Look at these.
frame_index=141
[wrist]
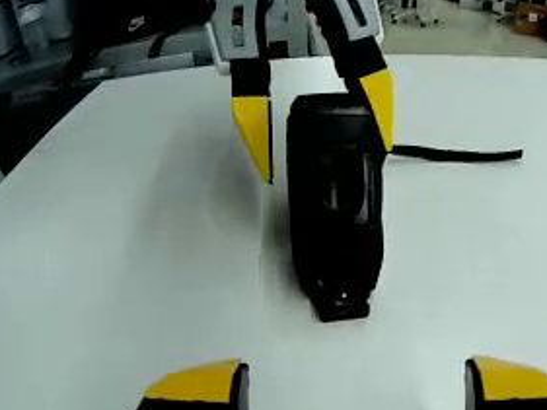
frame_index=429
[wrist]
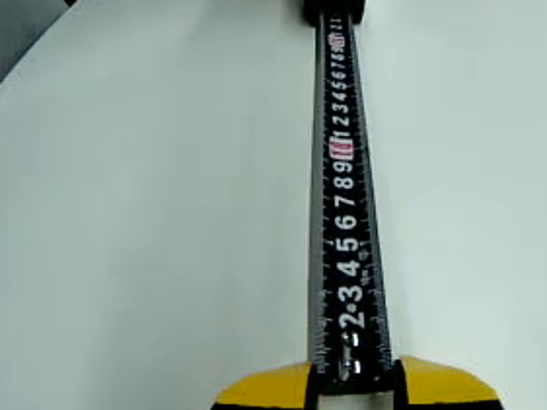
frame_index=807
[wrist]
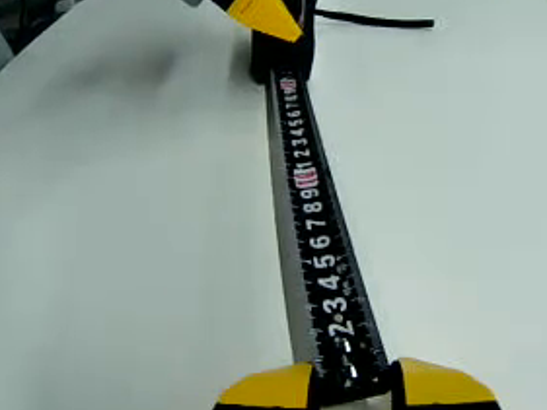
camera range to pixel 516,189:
19.7cm.
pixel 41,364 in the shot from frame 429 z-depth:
15.0cm.
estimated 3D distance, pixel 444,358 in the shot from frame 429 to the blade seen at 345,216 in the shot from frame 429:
6.5cm.
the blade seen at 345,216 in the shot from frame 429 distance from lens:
15.5cm.
